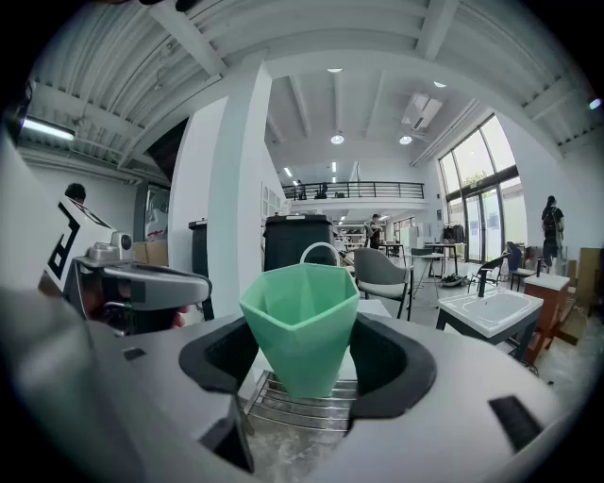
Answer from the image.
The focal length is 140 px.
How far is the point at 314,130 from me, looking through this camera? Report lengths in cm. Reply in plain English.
Looking through the camera, the point at 314,130 is about 501 centimeters away.
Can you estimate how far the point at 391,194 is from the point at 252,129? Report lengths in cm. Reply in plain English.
The Euclidean distance from the point at 252,129 to the point at 391,194 measures 639 centimeters.
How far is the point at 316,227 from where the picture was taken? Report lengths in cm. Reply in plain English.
The range from the camera to the point at 316,227 is 100 centimeters.
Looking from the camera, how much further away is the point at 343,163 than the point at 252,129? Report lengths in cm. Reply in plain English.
The depth gap between the point at 252,129 and the farther point at 343,163 is 515 centimeters.
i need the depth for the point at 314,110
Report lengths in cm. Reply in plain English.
Looking through the camera, the point at 314,110 is about 405 centimeters away.
